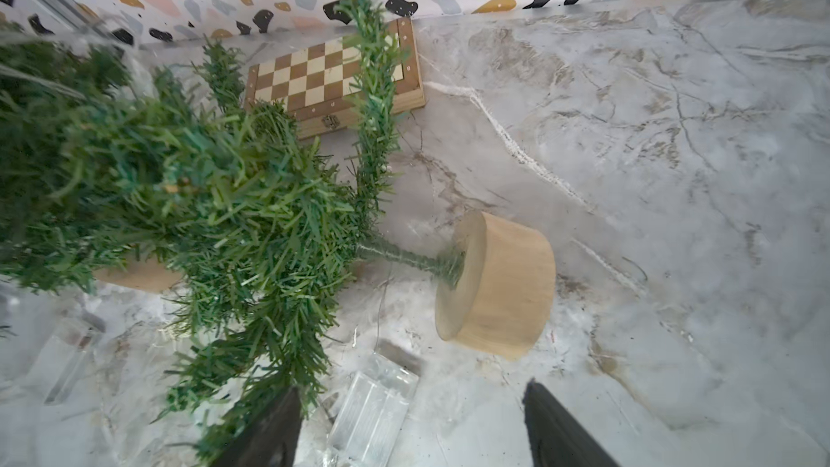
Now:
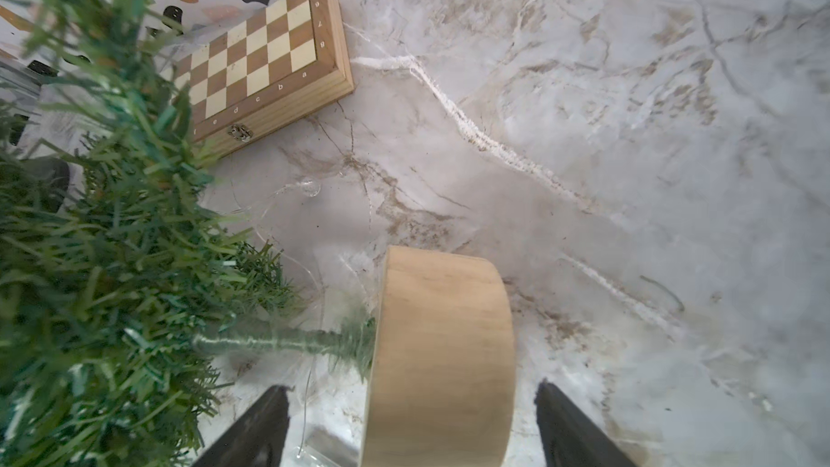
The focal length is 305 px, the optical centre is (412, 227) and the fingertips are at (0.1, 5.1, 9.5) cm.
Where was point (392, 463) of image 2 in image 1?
[480, 324]
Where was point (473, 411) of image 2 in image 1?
[530, 301]
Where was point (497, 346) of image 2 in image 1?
[546, 270]
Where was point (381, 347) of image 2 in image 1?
[485, 258]
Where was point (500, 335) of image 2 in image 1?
[548, 265]
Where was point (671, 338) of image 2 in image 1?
[638, 296]
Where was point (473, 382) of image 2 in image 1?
[532, 286]
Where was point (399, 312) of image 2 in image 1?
[495, 242]
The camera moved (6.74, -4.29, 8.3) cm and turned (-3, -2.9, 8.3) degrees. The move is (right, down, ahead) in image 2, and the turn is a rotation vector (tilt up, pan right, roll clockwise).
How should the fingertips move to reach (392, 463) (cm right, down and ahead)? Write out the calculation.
In image 1: (480, 324)
Lens distortion: small
Corrected for the turn = (480, 324) rotated by (3, 2.9, -8.3) degrees = (507, 296)
Parallax in y = 296 - 463 = -167 px
Pixels from centre = 296 - 227 = 69 px
Depth = (focal length · move down - pixels from centre · move ahead) / parallax = (305 · (-4.29) - 69 · 8.3) / (-167) = (-1308.45 - 572.7) / (-167) = -1881.15 / (-167) = 11.3 cm
Right of the camera ≈ -0.7 cm
Down from the camera ≈ 8.2 cm
From the fingertips = (right, down, depth) - fingertips = (-0.7, 8.2, 11.3) - (0.1, 5.1, 9.5) = (-0.8, 3.1, 1.8) cm
Would the fingertips close on that exact spot? no
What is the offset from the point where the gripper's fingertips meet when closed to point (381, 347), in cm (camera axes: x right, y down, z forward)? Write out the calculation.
In image 1: (485, 258)
Lens distortion: small
Corrected for the turn = (485, 258) rotated by (3, 2.9, -8.3) degrees = (504, 230)
Parallax in x = 504 - 381 = 123 px
Pixels from centre = 504 - 412 = 92 px
Depth = (focal length · move right - pixels from centre · move ahead) / parallax = (305 · 6.74 - 92 · 8.3) / 123 = (2055.7 - 763.6) / 123 = 1292.1 / 123 = 10.5 cm
Right of the camera ≈ -1.1 cm
Down from the camera ≈ 3.9 cm
From the fingertips = (right, down, depth) - fingertips = (-1.1, 3.9, 10.5) - (0.1, 5.1, 9.5) = (-1.2, -1.2, 1.0) cm
Would the fingertips close on that exact spot? maybe
